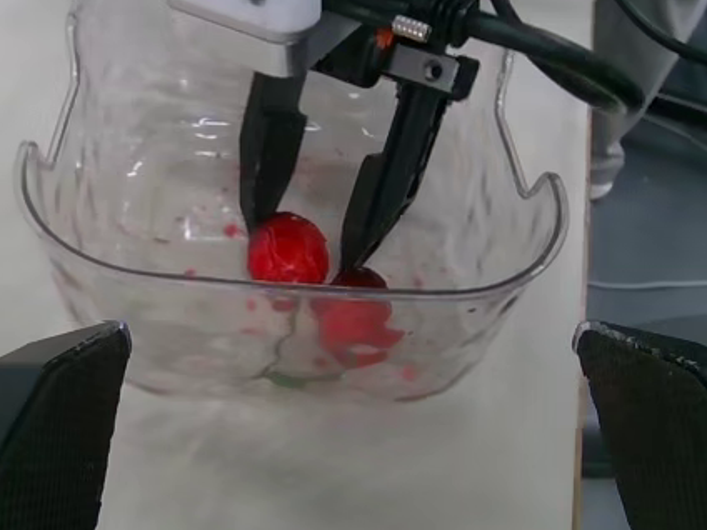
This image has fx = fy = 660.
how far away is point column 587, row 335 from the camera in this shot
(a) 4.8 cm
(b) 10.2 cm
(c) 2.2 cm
(b)
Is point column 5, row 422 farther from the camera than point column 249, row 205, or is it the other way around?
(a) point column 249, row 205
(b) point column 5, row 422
(a)
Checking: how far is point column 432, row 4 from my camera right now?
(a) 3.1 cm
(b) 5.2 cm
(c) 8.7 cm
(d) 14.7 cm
(d)
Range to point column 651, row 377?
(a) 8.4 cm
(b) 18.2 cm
(a)
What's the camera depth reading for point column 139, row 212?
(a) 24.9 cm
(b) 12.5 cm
(a)
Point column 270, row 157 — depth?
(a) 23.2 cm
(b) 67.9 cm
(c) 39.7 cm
(a)
